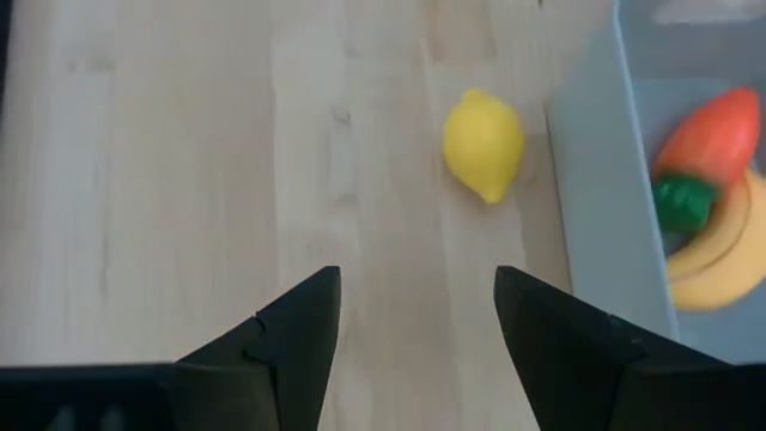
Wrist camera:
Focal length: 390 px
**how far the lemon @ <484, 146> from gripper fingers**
Approximately 108 millimeters

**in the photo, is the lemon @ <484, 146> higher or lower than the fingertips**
Higher

